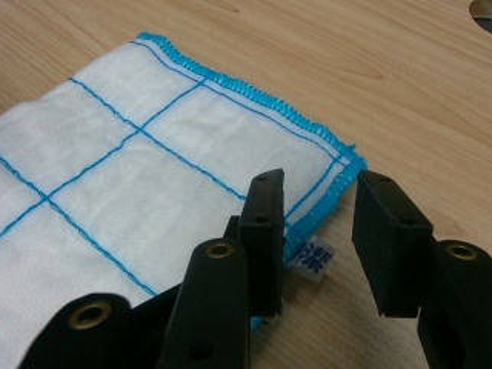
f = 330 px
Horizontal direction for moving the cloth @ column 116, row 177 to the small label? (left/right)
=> Right
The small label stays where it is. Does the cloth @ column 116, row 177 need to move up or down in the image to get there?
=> Down
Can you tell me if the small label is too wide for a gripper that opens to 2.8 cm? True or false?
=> False
